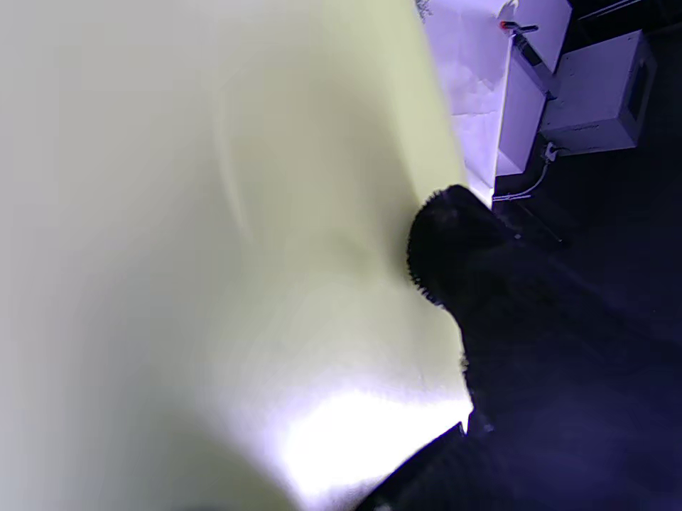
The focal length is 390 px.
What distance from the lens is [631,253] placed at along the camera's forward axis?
7.163 ft

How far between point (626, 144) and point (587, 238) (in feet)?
1.85

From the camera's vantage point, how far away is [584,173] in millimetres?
2421

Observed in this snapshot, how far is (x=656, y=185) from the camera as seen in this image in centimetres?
216.8

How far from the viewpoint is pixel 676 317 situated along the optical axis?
193.6cm

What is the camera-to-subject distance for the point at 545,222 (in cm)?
259.2

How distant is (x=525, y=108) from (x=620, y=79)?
0.46 metres

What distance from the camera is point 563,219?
260.2cm

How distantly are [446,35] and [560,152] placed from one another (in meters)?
1.72

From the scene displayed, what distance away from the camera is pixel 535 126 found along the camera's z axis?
7.226ft

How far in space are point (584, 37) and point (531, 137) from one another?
0.83 meters

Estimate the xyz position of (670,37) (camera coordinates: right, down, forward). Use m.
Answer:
(1.859, -1.235, 2.265)

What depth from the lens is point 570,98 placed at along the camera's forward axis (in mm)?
2189

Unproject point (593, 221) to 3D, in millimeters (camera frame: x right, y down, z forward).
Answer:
(1508, -205, 2391)

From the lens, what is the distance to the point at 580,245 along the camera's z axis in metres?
2.46

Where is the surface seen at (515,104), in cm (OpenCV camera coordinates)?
(90.3, -78.4, 206.5)
